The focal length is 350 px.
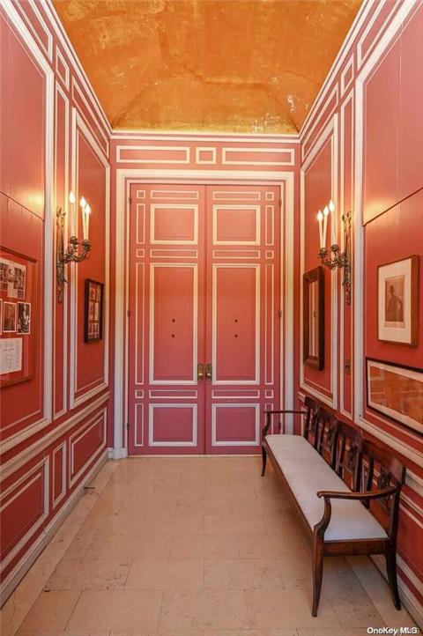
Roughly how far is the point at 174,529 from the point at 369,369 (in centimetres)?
184

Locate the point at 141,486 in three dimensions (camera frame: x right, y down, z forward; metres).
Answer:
(-0.66, 1.59, 3.25)

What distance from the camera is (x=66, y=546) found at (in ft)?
7.80

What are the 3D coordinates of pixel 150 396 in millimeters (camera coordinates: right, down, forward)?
(-711, 916, 4008)

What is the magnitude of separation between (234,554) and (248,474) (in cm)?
124

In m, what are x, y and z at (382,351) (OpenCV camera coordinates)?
(1.10, 0.21, 2.23)

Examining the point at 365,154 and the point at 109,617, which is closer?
the point at 109,617

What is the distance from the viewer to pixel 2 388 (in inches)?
75.5

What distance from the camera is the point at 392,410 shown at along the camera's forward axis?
2076 millimetres

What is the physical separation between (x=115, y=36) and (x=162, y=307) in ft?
8.42

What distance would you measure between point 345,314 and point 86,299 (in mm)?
2297

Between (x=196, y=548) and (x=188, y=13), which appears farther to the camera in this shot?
(x=188, y=13)

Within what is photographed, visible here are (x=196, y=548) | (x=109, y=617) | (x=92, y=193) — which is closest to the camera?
(x=109, y=617)

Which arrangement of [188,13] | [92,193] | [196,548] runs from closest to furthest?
1. [196,548]
2. [188,13]
3. [92,193]

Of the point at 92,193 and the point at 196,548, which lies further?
the point at 92,193

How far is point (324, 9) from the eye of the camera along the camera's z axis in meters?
2.69

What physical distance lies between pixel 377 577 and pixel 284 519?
30.0 inches

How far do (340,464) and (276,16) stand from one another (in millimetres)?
3663

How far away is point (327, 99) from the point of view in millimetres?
3186

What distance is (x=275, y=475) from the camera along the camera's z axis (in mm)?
3477

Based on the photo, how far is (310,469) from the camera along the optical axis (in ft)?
8.42

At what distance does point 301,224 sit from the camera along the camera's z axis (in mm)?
3990

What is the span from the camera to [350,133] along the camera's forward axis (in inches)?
106
